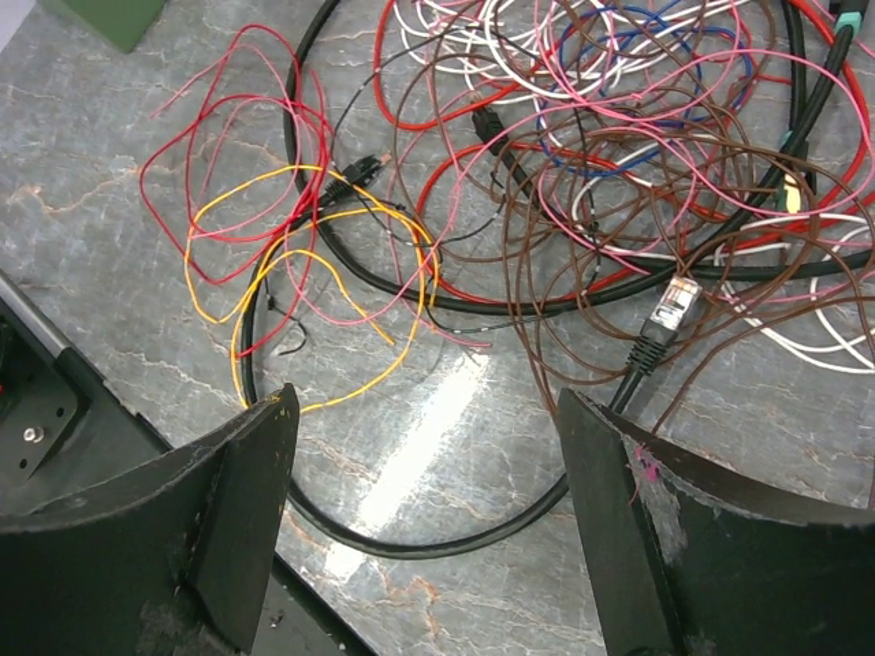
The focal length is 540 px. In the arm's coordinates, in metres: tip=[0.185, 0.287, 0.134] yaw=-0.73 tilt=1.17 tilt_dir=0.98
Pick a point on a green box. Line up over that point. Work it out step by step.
Green box: pixel (119, 21)
Where the gripper would land: (507, 437)
Offset right in the picture ≈ -0.272 m
Offset up in the picture ≈ 0.313 m
Picture right, in the arm's axes = (cos(yaw), sin(yaw)) = (cos(-0.73), sin(-0.73)) = (0.745, -0.667)
Picture up, in the arm's axes = (-sin(yaw), cos(yaw)) = (0.667, 0.745)
Move = offset right × picture right + offset up × picture up = -0.272 × (0.745, -0.667) + 0.313 × (0.667, 0.745) = (0.006, 0.415) m
Target = tip + move = (0.185, 0.287) + (0.006, 0.415) = (0.191, 0.702) m
Distance to move = √(0.006² + 0.415²) = 0.415 m
Lined up before the move (within 0.02 m)? 0.415 ≥ 0.02, so no
